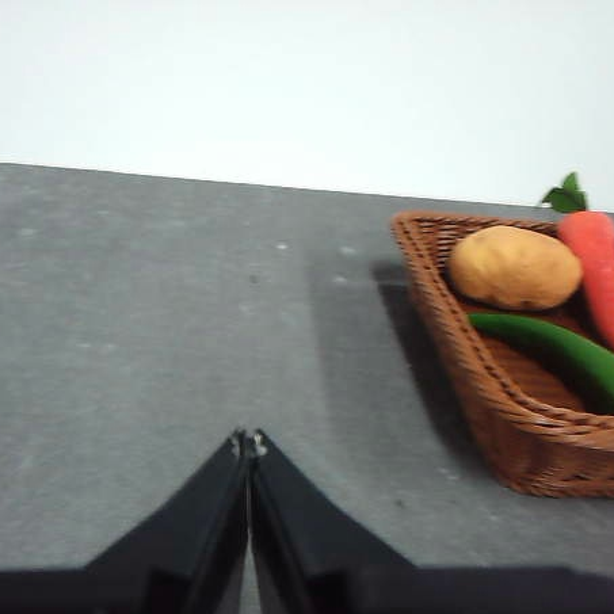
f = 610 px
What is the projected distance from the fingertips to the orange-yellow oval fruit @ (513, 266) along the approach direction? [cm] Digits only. 33.5
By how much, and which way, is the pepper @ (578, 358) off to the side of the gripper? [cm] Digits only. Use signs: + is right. 19.9
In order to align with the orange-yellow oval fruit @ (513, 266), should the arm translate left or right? right
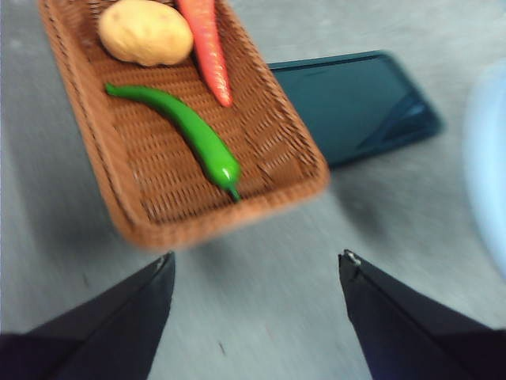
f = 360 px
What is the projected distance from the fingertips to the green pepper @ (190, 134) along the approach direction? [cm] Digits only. 23.7
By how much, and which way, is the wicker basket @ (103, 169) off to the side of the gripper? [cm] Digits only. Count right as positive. -11.9
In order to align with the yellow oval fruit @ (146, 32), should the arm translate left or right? left
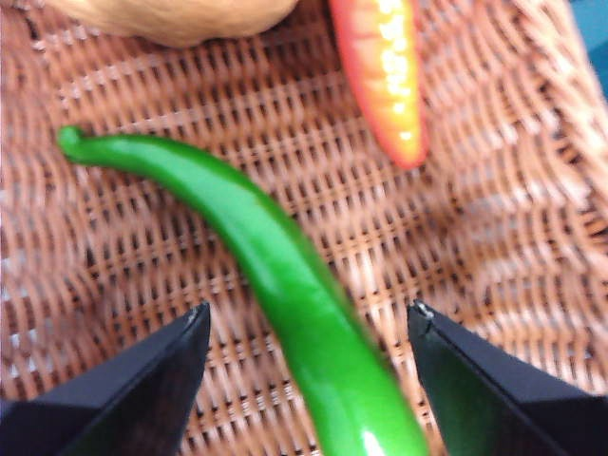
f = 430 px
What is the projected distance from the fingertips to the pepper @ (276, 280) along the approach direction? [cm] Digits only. 1.6
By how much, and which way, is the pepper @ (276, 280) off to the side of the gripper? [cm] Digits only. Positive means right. -1.2
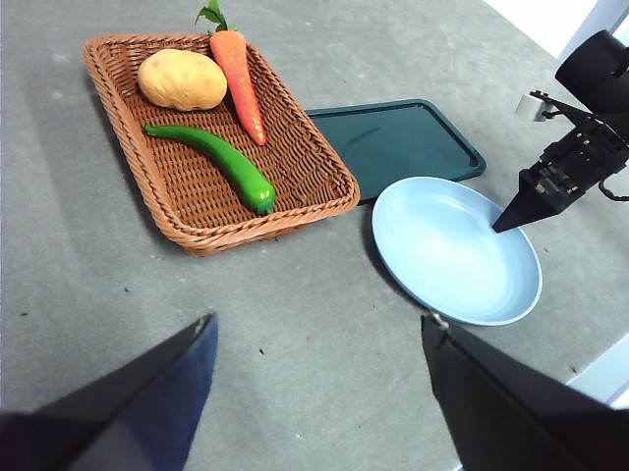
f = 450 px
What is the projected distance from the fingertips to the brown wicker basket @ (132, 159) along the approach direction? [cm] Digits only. 27.1
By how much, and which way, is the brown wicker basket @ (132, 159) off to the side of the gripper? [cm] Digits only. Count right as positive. -16.1
